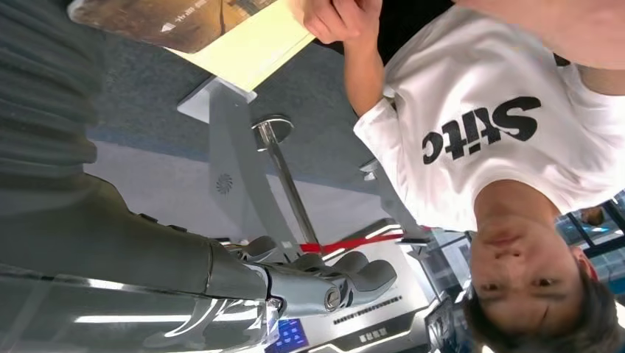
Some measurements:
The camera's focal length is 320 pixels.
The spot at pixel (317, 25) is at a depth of 446 millimetres.
